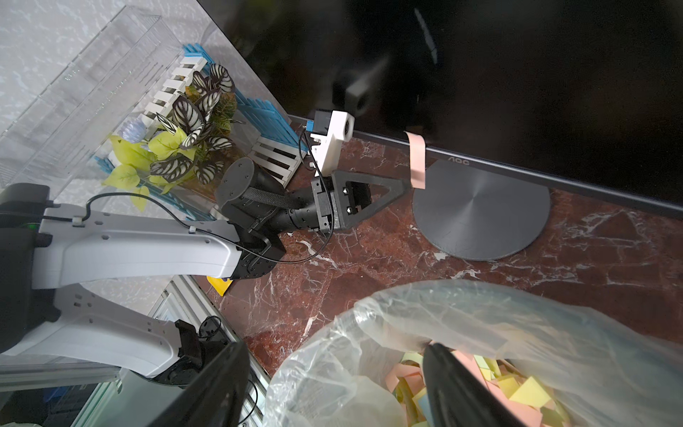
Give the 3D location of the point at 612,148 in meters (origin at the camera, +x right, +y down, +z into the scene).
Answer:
(0.192, -0.043, 0.164)

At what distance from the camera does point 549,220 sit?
1.171 feet

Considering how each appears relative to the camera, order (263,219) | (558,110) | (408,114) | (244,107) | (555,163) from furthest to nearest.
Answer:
(244,107)
(263,219)
(408,114)
(555,163)
(558,110)

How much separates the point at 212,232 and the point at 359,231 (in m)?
0.280

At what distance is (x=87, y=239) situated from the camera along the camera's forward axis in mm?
216

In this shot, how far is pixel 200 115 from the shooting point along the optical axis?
0.426m

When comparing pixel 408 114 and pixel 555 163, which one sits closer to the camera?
pixel 555 163

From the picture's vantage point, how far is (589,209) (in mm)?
341

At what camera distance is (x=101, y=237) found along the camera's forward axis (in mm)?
225

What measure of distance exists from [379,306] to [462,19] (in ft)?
0.576

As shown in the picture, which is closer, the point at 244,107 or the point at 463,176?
the point at 463,176

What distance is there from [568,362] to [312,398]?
0.162 meters

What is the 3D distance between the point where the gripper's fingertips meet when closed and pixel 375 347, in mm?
121

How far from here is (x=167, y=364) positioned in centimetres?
36.8

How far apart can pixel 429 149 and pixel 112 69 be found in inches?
24.16

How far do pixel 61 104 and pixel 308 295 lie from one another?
1.865ft

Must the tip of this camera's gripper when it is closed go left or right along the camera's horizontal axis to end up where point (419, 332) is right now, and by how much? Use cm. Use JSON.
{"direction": "right", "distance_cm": 5.9}

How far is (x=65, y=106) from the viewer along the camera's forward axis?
1.459 ft

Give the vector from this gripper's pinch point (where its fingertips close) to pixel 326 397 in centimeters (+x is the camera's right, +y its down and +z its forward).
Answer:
(-0.6, 7.1, 7.6)

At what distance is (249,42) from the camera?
308 millimetres

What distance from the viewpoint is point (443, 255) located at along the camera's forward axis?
403 millimetres

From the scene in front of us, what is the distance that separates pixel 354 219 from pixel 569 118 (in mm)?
190

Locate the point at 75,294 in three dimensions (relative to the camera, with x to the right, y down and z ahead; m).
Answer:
(-0.294, 0.085, 0.273)

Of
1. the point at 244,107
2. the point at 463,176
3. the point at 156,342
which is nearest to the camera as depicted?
the point at 156,342

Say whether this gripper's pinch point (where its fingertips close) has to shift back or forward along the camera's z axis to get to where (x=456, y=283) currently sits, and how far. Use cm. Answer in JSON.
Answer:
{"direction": "forward", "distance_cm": 4.7}

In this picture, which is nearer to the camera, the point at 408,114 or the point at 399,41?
the point at 399,41

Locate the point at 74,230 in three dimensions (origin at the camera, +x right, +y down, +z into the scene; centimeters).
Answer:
(-23.3, 1.3, 21.5)
